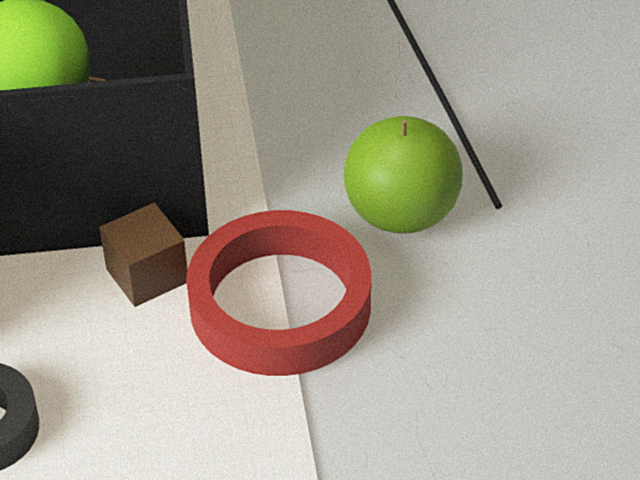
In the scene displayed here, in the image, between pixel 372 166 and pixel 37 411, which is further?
pixel 372 166

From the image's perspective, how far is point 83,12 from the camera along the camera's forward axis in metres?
1.14

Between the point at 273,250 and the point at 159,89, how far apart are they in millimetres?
125

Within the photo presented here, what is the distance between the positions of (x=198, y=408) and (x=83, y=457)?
6.5 centimetres

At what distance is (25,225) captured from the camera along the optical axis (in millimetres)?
982

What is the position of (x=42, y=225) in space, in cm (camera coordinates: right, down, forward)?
(-15.5, -0.8, 98.4)

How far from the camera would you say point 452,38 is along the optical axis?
3.691 feet

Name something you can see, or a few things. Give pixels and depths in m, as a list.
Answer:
- block (144, 254): 0.950 m

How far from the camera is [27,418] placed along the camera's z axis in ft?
2.93

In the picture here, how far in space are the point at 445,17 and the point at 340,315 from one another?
11.30 inches

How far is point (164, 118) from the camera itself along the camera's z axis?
0.94m

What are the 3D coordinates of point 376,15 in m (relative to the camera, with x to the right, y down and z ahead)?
(0.037, -0.146, 1.142)

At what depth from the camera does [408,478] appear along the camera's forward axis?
0.89 meters

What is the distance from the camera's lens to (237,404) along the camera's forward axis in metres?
0.92

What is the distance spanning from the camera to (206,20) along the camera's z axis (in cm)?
113.8

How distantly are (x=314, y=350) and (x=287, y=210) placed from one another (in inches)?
3.83
